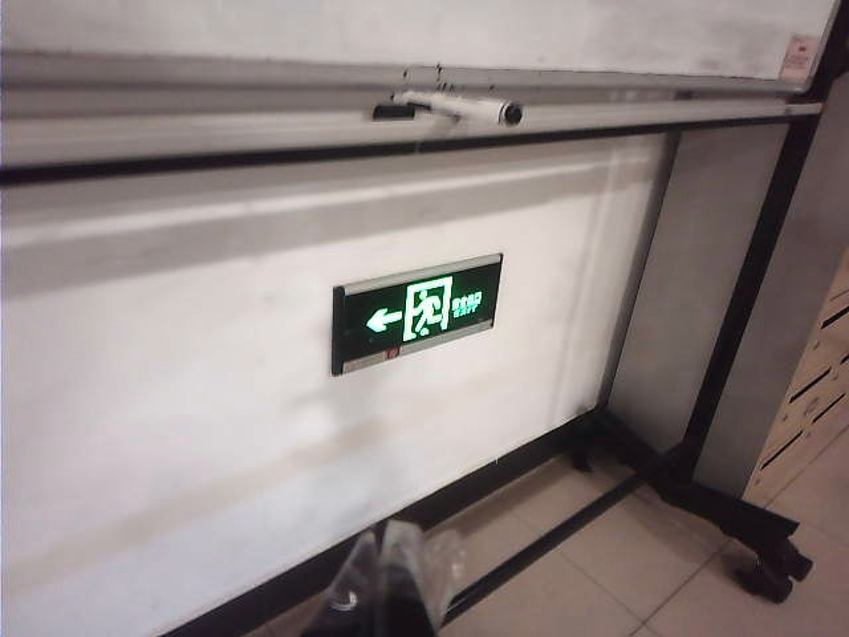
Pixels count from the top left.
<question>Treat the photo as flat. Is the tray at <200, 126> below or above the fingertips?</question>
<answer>above</answer>
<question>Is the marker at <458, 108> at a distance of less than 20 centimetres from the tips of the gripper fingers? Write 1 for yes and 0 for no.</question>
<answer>0</answer>
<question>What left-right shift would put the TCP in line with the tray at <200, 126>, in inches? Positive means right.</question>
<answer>-5.0</answer>
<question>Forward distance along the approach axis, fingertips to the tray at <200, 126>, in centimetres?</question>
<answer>28.9</answer>
